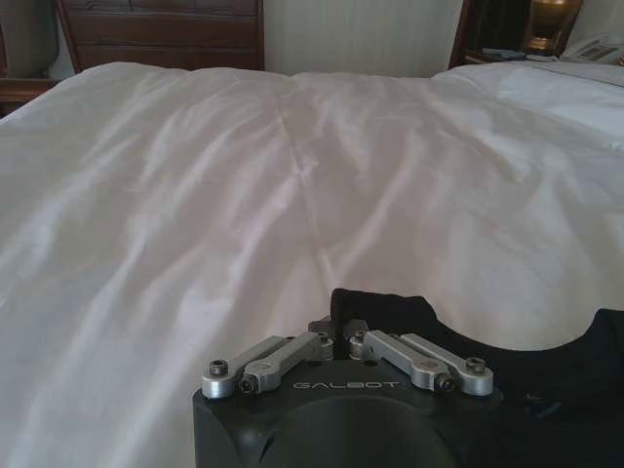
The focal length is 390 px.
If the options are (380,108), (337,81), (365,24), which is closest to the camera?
(380,108)

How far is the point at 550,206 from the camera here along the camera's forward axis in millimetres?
490

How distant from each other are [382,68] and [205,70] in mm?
2379

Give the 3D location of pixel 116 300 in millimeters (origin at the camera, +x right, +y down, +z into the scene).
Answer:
(-163, 51, 315)

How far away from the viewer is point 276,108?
76.5 cm

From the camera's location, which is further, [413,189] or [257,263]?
[413,189]

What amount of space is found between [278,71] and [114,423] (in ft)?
9.914

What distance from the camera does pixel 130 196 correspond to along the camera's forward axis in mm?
461

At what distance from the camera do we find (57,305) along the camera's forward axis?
0.305 meters

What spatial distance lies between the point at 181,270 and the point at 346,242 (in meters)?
0.162

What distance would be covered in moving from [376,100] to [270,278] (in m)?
0.653

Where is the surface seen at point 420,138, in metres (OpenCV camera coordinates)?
(0.190, -0.178, 0.683)

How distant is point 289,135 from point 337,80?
0.493m

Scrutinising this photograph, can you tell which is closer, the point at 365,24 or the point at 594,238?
the point at 594,238

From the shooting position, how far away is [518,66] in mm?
1058

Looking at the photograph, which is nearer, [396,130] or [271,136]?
[271,136]

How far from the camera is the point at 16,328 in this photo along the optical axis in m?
0.283

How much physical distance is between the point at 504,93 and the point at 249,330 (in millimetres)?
1020

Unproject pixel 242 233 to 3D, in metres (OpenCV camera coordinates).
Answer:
(-0.074, -0.006, 0.397)

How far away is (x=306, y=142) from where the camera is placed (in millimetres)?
623

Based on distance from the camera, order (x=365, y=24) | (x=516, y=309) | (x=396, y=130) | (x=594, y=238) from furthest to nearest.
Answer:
(x=365, y=24)
(x=396, y=130)
(x=594, y=238)
(x=516, y=309)

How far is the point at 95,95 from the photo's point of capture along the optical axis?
783 mm

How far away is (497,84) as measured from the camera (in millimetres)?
1053
